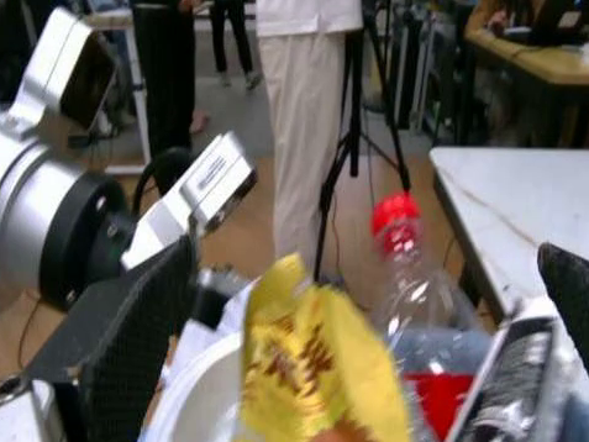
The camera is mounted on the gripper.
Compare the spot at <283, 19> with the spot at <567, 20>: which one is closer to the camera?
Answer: The spot at <283, 19>.
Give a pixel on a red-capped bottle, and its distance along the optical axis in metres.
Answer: <396, 222>, 0.22 metres
